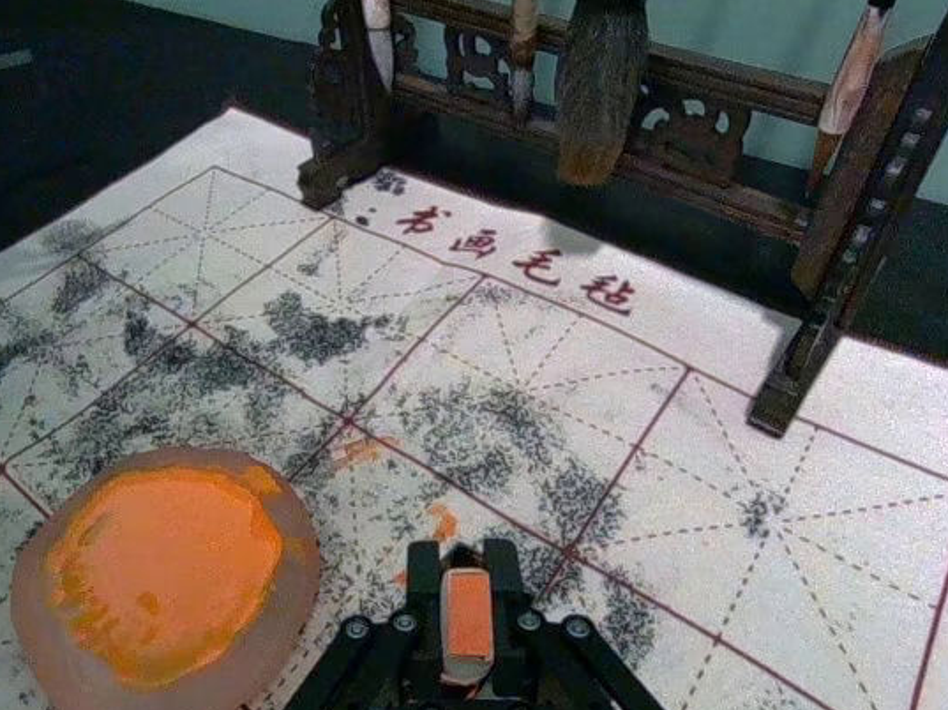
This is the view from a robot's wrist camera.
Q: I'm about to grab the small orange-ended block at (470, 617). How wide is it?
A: 1.0 centimetres.
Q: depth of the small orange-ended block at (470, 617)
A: 13.8 centimetres.
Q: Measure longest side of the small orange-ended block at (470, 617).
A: 2.3 centimetres.
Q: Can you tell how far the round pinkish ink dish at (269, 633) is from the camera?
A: 20.7 centimetres.
